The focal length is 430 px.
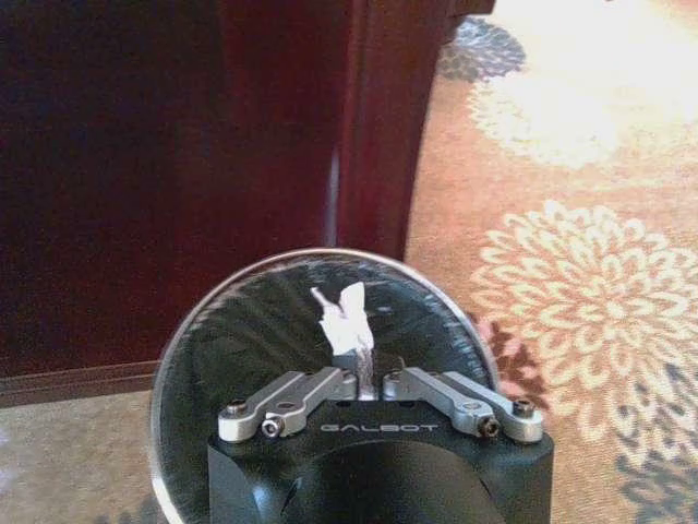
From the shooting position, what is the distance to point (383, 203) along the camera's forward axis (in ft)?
1.290

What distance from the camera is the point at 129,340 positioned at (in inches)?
20.25

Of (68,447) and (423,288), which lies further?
(68,447)

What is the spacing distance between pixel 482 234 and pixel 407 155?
1.282 feet

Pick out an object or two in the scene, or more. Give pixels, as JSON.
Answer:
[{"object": "white crumpled paper scrap", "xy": [344, 318]}]

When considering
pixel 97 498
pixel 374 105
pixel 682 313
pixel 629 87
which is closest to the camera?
pixel 374 105

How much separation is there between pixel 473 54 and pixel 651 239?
640mm

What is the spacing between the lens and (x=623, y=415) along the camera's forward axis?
1.762 ft

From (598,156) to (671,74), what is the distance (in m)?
0.470

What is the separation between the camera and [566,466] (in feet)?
1.631

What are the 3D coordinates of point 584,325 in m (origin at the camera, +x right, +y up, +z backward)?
(0.346, -0.089, -0.613)

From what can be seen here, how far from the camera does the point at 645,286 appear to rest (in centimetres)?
66.3

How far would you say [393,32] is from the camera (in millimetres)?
285

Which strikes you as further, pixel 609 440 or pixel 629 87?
pixel 629 87

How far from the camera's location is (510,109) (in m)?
0.934

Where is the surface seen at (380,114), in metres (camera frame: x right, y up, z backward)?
(0.027, 0.117, -0.330)

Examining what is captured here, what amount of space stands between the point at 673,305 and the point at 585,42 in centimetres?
86.3

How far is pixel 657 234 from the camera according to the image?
734 millimetres
